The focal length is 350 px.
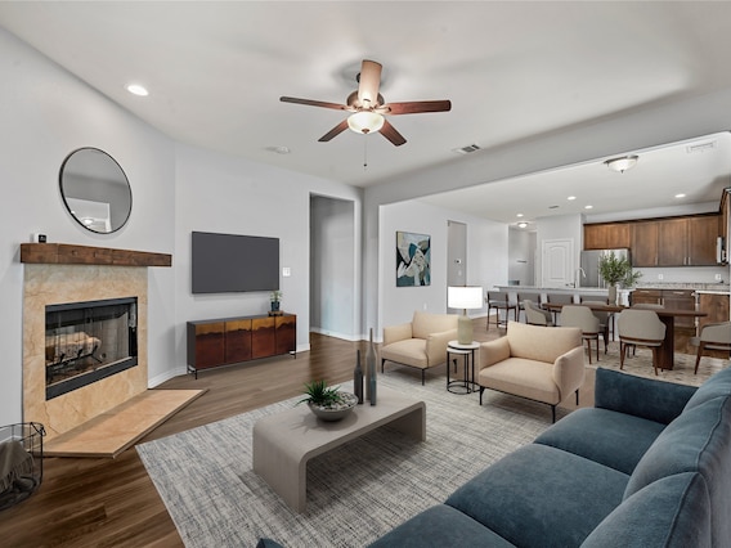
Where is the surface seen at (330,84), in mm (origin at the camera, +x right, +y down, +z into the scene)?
(-300, -1624, 3009)

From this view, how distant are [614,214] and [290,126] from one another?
27.2 ft

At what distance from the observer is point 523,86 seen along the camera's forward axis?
3.00m

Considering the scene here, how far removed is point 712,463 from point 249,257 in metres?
4.95

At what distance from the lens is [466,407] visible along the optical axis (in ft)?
10.9

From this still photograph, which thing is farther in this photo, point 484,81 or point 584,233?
point 584,233

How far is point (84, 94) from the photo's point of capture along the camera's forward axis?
10.2 ft

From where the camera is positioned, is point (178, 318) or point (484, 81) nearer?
point (484, 81)

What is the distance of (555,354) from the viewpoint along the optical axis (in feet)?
10.8

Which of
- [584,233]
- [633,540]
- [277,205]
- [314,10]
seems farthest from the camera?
[584,233]

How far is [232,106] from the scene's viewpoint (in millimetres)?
3444

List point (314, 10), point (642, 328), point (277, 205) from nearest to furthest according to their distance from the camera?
1. point (314, 10)
2. point (642, 328)
3. point (277, 205)

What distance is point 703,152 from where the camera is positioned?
14.4 feet

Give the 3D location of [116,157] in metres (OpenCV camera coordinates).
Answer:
(-2.45, -1.15, 3.50)

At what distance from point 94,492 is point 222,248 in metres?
3.16

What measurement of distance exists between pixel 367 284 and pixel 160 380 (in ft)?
11.8

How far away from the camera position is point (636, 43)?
7.98 feet

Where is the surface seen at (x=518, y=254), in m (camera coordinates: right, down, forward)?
(5.31, -0.70, 12.13)

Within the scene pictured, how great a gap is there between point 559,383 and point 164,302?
4.27 m

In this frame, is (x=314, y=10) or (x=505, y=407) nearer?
(x=314, y=10)

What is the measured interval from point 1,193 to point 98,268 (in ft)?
3.00

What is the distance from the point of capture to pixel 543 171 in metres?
4.11

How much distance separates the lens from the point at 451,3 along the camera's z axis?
2.10 metres
